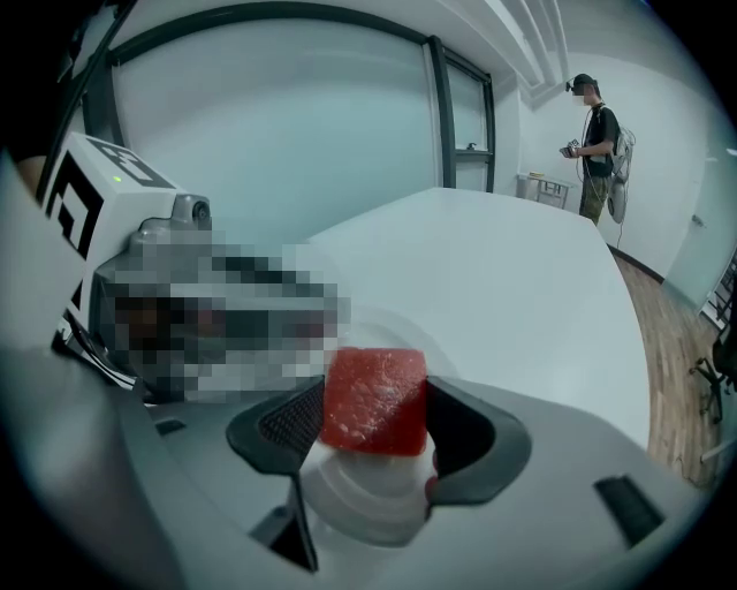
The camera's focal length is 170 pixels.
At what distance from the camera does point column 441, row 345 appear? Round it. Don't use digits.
fifteen centimetres
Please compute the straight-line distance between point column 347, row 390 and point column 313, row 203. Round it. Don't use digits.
eighty-five centimetres
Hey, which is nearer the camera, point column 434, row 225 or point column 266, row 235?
point column 434, row 225
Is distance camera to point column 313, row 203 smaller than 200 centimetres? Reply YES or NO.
YES
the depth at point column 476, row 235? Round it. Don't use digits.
thirty centimetres
